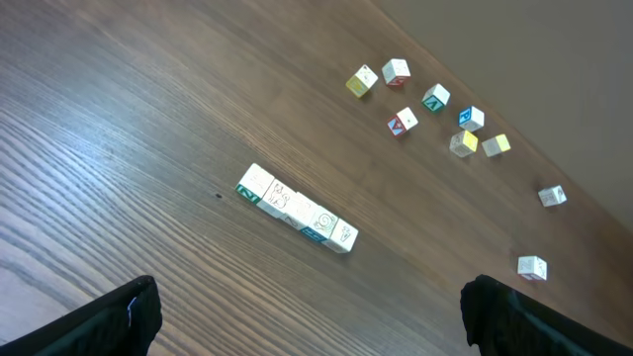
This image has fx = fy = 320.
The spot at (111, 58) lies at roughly 35.4 cm from the camera.
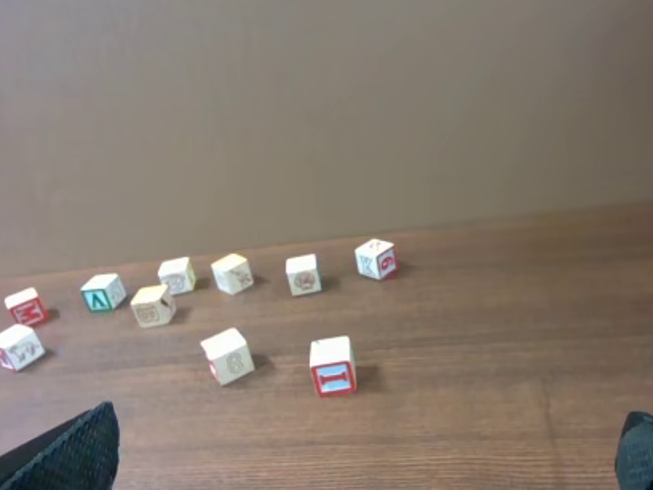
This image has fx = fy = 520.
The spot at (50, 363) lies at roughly 51.1 cm from the camera.
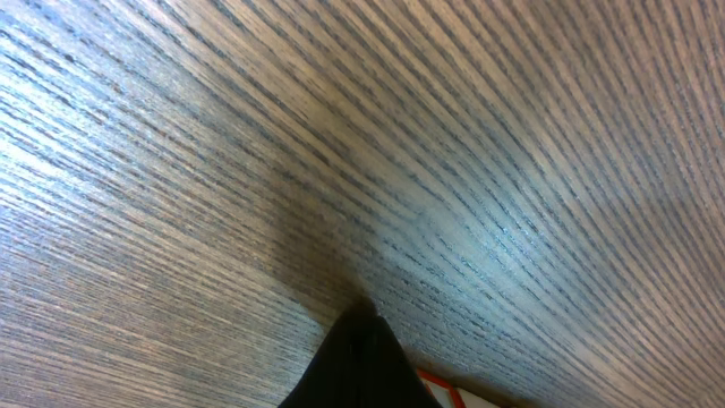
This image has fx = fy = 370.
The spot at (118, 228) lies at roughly 7.2 cm from the camera.
